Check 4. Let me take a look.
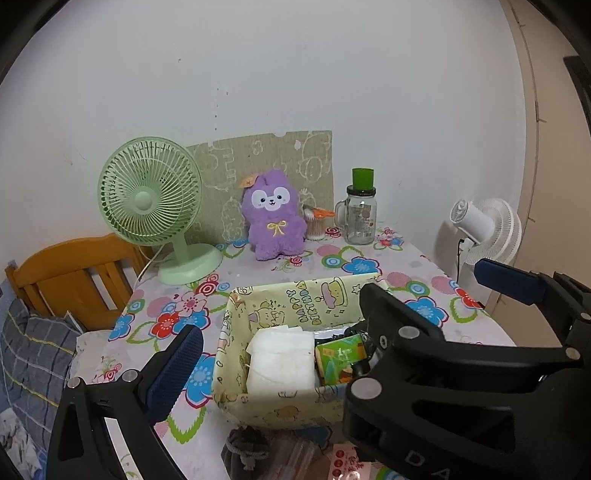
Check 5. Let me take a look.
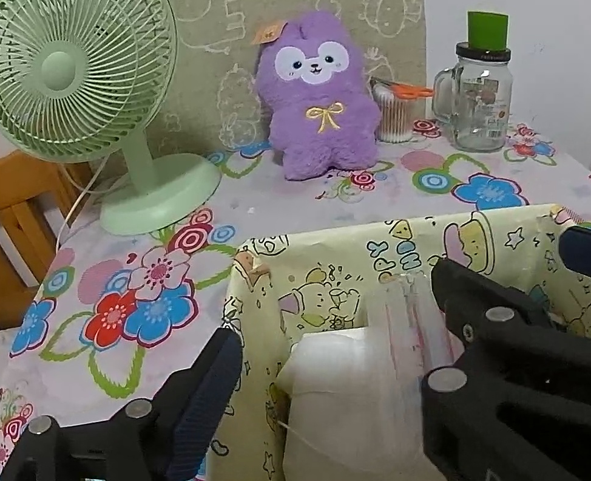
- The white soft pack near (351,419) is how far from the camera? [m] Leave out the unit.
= 0.149
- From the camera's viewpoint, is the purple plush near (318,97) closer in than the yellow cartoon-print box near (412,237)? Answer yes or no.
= No.
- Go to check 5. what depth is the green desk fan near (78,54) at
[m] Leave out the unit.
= 0.249
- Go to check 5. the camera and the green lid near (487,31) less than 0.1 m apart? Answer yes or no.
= No.
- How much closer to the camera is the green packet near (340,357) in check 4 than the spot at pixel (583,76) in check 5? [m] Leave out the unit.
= 0.279
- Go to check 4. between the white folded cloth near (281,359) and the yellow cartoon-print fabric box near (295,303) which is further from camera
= yellow cartoon-print fabric box
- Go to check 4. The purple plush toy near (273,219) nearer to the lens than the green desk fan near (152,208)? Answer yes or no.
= No.
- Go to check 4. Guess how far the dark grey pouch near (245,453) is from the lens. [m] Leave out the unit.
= 0.132
